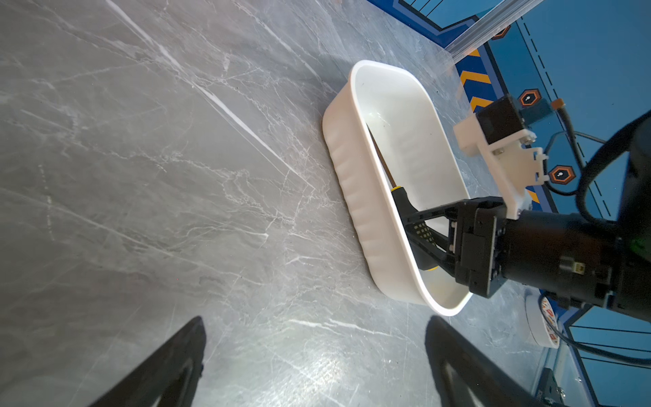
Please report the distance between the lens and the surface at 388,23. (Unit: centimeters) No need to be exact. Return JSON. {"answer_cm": 46}
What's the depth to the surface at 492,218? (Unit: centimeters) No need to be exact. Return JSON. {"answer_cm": 18}
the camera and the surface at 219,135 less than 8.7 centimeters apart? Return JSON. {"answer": false}
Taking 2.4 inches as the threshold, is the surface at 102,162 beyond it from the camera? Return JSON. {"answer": true}
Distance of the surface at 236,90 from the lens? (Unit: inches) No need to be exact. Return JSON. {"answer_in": 8}
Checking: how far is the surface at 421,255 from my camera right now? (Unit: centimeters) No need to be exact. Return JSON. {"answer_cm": 25}
